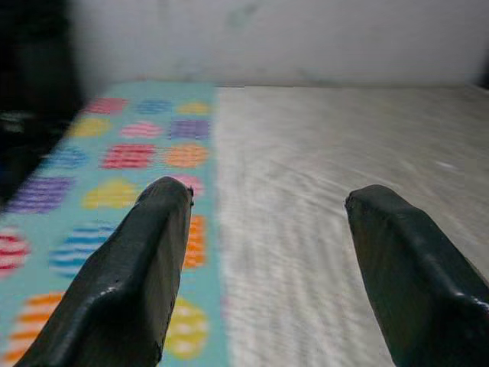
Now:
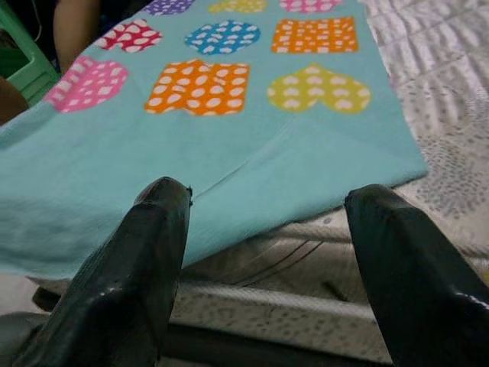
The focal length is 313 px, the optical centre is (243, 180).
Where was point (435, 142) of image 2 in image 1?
out of view
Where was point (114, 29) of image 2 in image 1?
out of view
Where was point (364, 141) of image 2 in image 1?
out of view
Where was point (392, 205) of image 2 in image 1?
on the gripper
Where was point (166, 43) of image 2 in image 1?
[29, 264]
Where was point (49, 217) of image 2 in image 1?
out of view
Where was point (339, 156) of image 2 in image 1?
out of view
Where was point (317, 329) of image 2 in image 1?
out of view
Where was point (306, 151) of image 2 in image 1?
out of view
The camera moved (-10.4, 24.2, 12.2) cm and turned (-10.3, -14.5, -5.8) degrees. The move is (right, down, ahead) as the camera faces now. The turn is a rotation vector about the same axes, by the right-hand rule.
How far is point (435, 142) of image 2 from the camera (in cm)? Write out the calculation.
In image 1: out of view, so can't triangulate
Estimated depth ≈ 32.6 cm
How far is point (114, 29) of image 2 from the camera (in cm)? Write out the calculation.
In image 1: out of view, so can't triangulate
Estimated depth ≈ 57.3 cm
